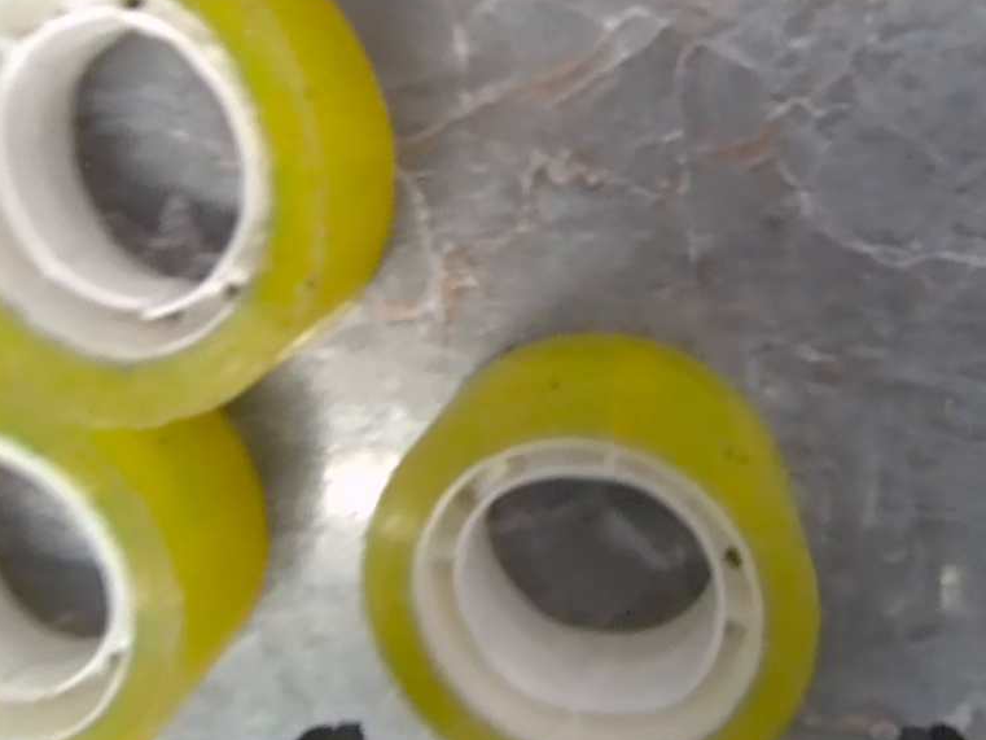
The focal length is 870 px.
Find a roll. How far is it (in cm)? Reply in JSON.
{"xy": [601, 717], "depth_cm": 10.0}
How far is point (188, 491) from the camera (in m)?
0.099
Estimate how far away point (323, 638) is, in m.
0.114
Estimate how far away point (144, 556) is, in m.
0.095
